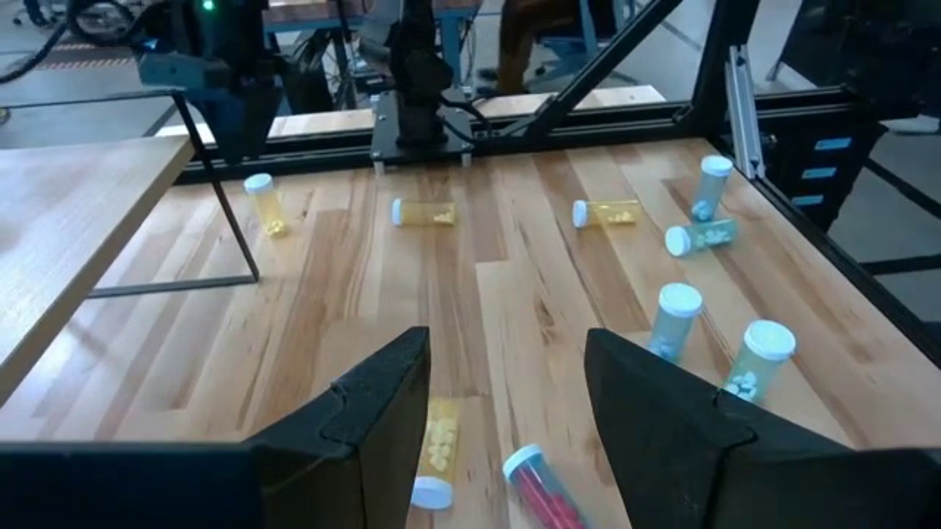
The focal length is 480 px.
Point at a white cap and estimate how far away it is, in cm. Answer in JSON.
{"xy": [769, 337], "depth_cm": 28.3}
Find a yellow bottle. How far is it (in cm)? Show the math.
Location: (259, 184)
Opposite edges: (254, 175), (282, 234)
Apparent size = √((282 - 254)² + (234 - 175)²) = 65 px
Physical size ≈ 6.5 cm
Depth = focal length × physical size / apparent size = 480 × 6.5 / 65 = 48.0 cm
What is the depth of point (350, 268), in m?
0.445
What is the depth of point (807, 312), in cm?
37.4
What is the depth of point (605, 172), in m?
0.547
